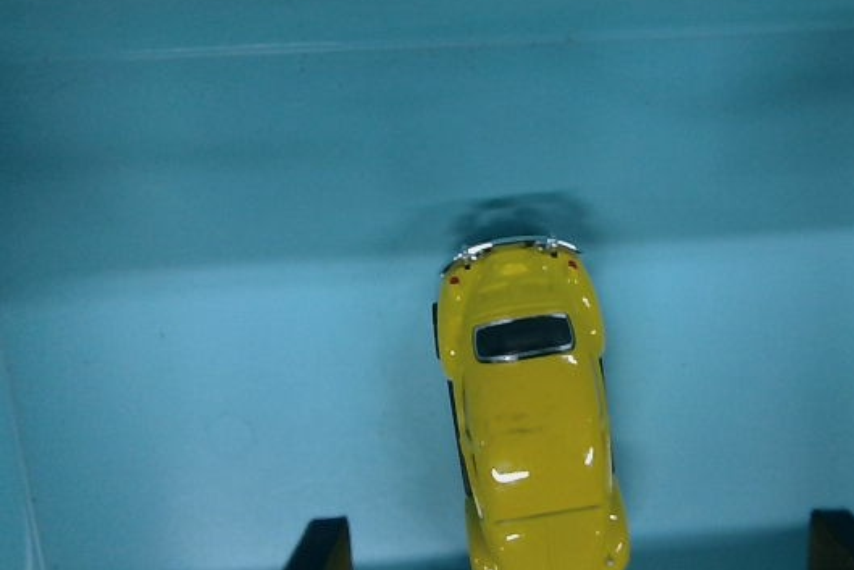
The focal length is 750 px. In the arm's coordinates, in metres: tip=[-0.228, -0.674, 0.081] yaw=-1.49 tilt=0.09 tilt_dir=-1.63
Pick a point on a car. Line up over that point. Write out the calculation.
Car: pixel (519, 320)
Going straight down, the gripper lands at: (553, 463)
Offset right in the picture ≈ -0.009 m
Offset up in the picture ≈ 0.039 m
Picture right, in the arm's axes = (cos(yaw), sin(yaw)) = (cos(-1.49), sin(-1.49)) = (0.081, -0.997)
Picture up, in the arm's axes = (-sin(yaw), cos(yaw)) = (0.997, 0.081)
Move = offset right · picture right + offset up · picture up = -0.009 · (0.081, -0.997) + 0.039 · (0.997, 0.081) = (0.038, 0.012) m
New position = tip + move = (-0.228, -0.674) + (0.038, 0.012) = (-0.190, -0.662) m
Length of the move = √(0.038² + 0.012²) = 0.040 m
Already lined up (within 0.02 m)? 0.040 ≥ 0.02, so no
